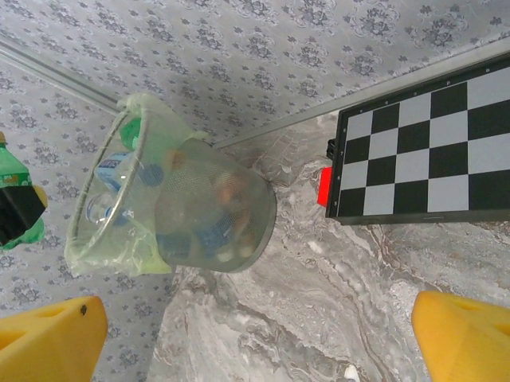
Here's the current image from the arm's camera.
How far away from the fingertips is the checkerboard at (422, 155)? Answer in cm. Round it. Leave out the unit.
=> 35
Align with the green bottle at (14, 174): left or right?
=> left
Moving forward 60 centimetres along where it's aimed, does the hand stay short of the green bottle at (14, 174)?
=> Nope
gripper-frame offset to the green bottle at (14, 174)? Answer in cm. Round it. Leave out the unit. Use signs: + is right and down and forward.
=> (-30, 7, 29)
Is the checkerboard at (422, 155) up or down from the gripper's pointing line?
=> down
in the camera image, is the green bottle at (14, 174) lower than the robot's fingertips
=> Nope
